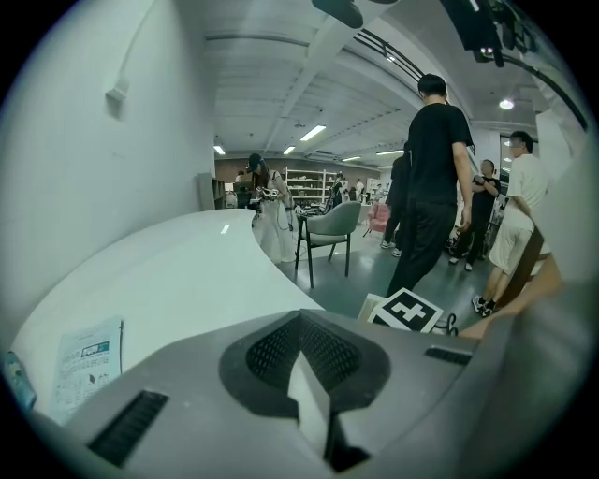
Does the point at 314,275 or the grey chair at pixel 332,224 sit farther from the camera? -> That would be the point at 314,275.
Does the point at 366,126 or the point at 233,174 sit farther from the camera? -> That would be the point at 233,174.
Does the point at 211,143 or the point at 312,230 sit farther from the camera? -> That would be the point at 211,143.
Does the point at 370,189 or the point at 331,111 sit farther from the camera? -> That would be the point at 370,189.
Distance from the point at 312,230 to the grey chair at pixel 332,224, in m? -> My estimate is 0.17 m.
